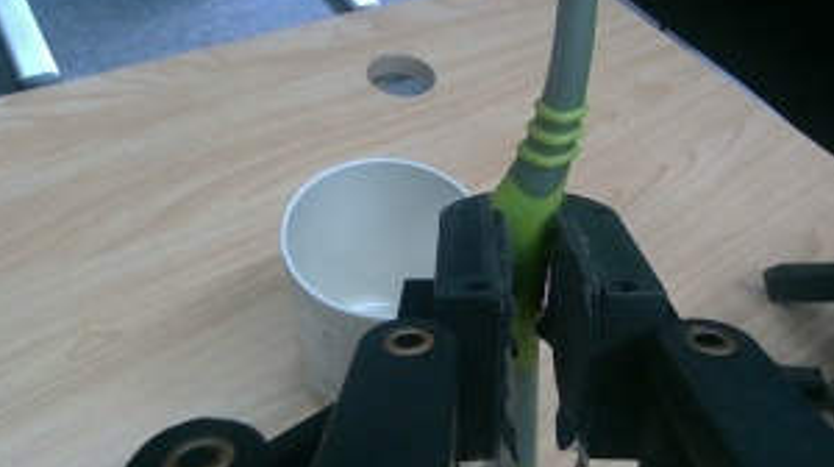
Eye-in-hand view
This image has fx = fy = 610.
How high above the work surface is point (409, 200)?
7.9 centimetres
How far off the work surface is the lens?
27.1 centimetres
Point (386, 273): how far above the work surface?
3.3 centimetres
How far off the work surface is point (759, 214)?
0.0 centimetres
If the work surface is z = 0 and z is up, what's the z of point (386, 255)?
4.5 centimetres
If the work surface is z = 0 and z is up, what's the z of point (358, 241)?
5.4 centimetres
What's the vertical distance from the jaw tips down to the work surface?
18.1 centimetres
